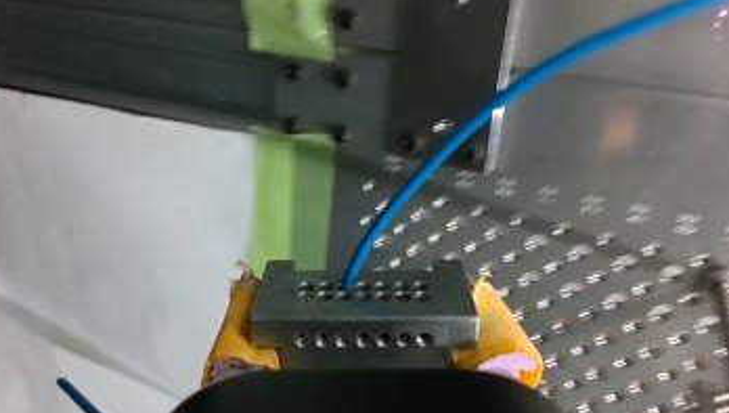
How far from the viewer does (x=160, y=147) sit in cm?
39.4

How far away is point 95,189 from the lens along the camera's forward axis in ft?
1.407

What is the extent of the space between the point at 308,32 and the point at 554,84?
4.97 inches

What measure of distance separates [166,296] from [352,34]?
0.733 feet

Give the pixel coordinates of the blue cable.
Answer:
[487,110]

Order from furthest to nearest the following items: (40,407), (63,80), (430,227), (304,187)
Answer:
(40,407)
(63,80)
(304,187)
(430,227)

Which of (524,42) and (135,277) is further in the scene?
(135,277)

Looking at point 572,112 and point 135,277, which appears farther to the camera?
point 135,277

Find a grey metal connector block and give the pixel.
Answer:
[363,300]

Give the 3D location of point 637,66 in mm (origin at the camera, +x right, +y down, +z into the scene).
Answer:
(117, -60, 275)

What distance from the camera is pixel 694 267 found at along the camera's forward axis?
0.287 m

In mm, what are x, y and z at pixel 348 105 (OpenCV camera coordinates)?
(-8, -53, 334)

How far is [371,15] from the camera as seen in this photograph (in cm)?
31.6

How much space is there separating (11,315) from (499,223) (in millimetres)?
417

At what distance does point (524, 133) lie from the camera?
0.301m

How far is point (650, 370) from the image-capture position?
1.005 feet

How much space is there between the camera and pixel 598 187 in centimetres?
29.5

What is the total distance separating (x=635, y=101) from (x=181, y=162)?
10.15 inches

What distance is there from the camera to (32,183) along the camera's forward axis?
457mm
